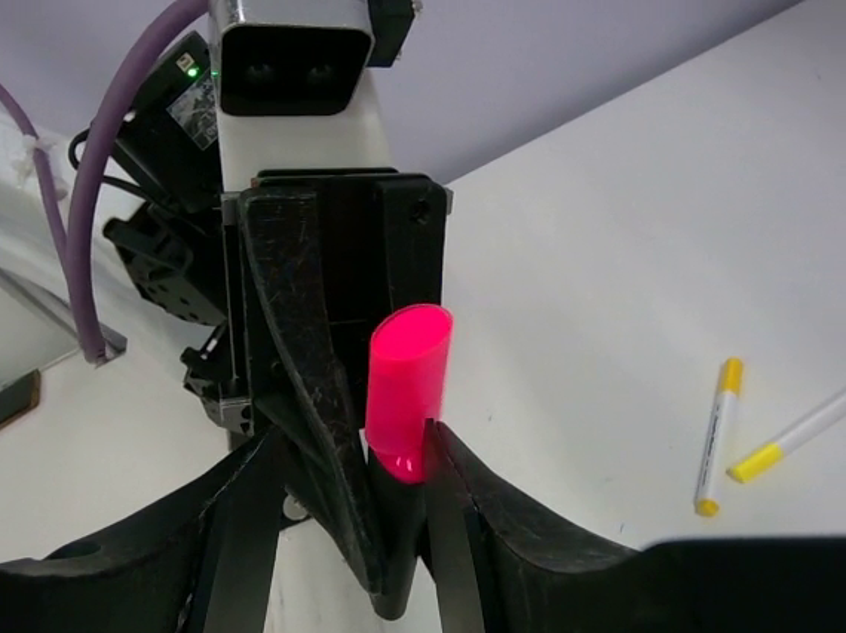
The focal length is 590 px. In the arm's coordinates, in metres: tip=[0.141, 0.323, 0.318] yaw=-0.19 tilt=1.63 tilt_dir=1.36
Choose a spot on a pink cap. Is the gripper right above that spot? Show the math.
Pink cap: at (411, 340)
Going straight down, the gripper lands at: (367, 454)
Gap right in the image ≈ 0.023 m
Gap up in the image ≈ 0.008 m
Image right, in the arm's axes = (cos(yaw), sin(yaw)) = (cos(-0.19), sin(-0.19)) = (0.982, -0.189)
Image up, in the arm's axes = (-sin(yaw), cos(yaw)) = (0.189, 0.982)
Move = gap right * image right + gap up * image up = 0.023 * (0.982, -0.189) + 0.008 * (0.189, 0.982) = (0.024, 0.004) m
Goal = tip + move = (0.141, 0.323) + (0.024, 0.004) = (0.165, 0.327) m
Distance to move = sqrt(0.024^2 + 0.004^2) = 0.024 m
Lined up (within 0.02 m)? 0.024 >= 0.02, so no
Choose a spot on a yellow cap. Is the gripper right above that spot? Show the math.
Yellow cap: at (768, 455)
Going straight down, the gripper lands at: (367, 454)
Gap right in the image ≈ 0.166 m
Gap up in the image ≈ 0.126 m
Image right, in the arm's axes = (cos(yaw), sin(yaw)) = (cos(-0.19), sin(-0.19)) = (0.982, -0.189)
Image up, in the arm's axes = (-sin(yaw), cos(yaw)) = (0.189, 0.982)
Move = gap right * image right + gap up * image up = 0.166 * (0.982, -0.189) + 0.126 * (0.189, 0.982) = (0.187, 0.092) m
Goal = tip + move = (0.141, 0.323) + (0.187, 0.092) = (0.328, 0.415) m
Distance to move = sqrt(0.187^2 + 0.092^2) = 0.208 m
Lined up (within 0.02 m)? 0.208 >= 0.02, so no
